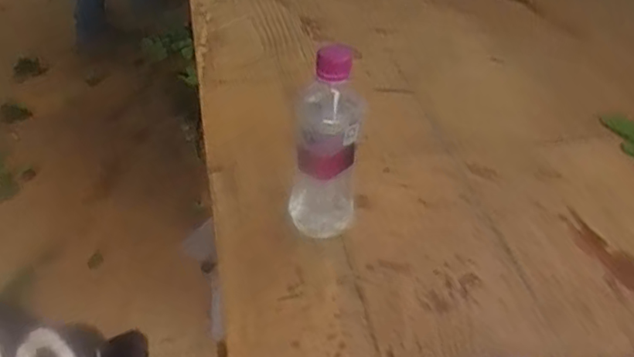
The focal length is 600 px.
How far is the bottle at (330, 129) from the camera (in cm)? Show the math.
Edges: (335, 44), (319, 238)
Real size ≈ 18.5 cm
Size in pixels = sqrt((335 - 319)^2 + (238 - 44)^2) = 195 px
Distance from the camera = focal length * real size / size in pixels = 600 * 18.5 / 195 = 56.9 cm
